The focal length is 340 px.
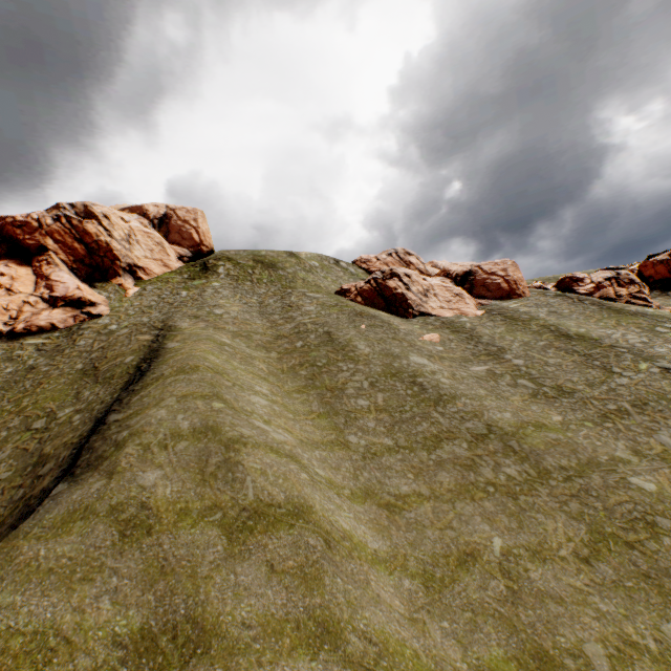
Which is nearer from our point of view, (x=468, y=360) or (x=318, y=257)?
(x=468, y=360)

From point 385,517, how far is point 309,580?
5.26 m

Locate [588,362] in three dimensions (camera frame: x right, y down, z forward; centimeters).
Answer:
(2027, 214, 2686)

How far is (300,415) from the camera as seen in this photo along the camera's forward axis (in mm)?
20672

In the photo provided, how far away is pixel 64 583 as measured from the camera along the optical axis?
905 cm

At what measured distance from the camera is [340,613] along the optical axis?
31.5ft

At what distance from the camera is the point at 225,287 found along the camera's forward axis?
4403 cm

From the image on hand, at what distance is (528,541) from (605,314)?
30956 mm

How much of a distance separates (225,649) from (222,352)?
1824 centimetres

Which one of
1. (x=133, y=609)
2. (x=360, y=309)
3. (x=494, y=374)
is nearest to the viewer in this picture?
(x=133, y=609)

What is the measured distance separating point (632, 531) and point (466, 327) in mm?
23336

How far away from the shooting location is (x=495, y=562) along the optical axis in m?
13.0

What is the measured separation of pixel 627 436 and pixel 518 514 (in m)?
10.1

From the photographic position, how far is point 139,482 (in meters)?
12.0

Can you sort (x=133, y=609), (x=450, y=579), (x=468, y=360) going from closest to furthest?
(x=133, y=609) < (x=450, y=579) < (x=468, y=360)

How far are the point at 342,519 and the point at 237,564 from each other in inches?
168

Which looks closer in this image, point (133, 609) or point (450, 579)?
point (133, 609)

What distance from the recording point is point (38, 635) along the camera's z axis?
319 inches

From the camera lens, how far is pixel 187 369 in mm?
19875

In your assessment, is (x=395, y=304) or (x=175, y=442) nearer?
(x=175, y=442)

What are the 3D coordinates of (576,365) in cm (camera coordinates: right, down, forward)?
(1920, 238, 2677)

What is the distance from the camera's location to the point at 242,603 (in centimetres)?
927

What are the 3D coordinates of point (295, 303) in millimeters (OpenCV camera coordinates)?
(-4993, -3955, 41500)
